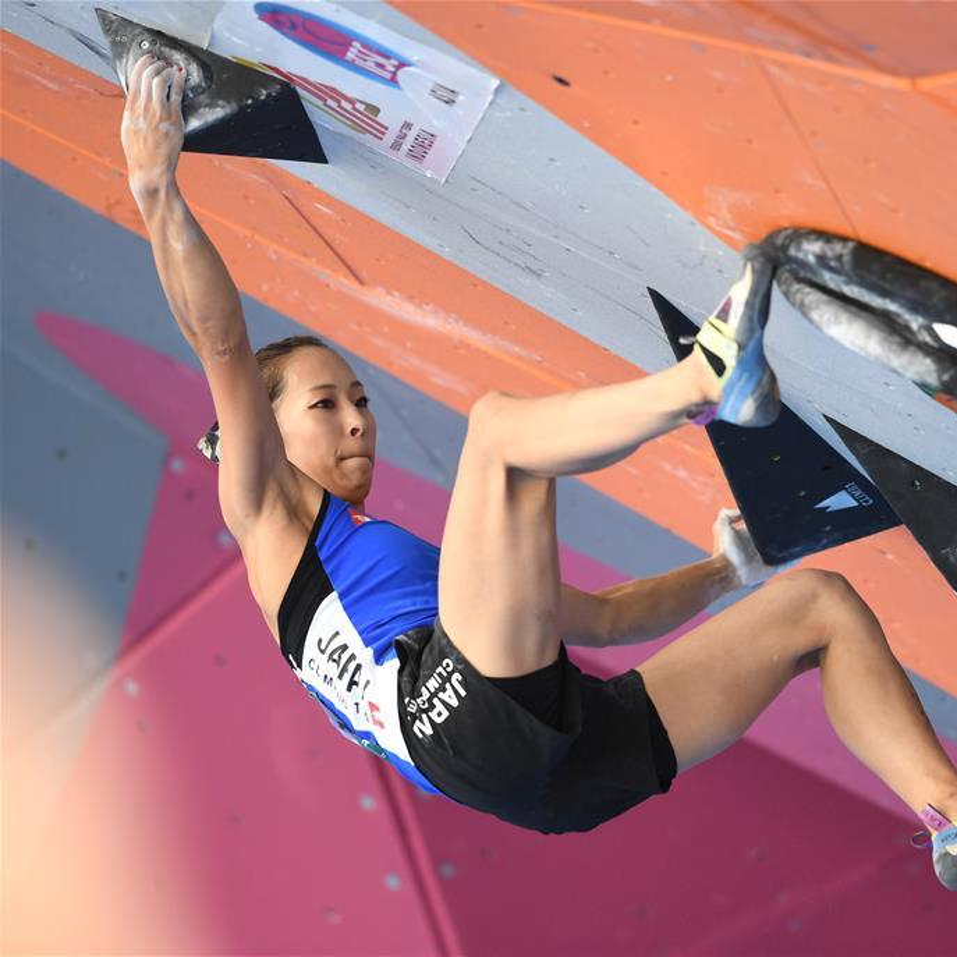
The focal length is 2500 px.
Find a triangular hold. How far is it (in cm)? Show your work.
Location: (786, 475)
Endpoints: (649, 291), (844, 539)
Apparent size = √((844 - 649)² + (539 - 291)²) = 315 px
Physical size ≈ 44.9 cm
Depth = focal length × physical size / apparent size = 2500 × 44.9 / 315 = 356.3 cm
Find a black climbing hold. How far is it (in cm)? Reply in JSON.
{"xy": [954, 341], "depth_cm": 266.9}
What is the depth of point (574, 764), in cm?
309.4
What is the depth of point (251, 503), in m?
3.201
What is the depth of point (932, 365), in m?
2.710
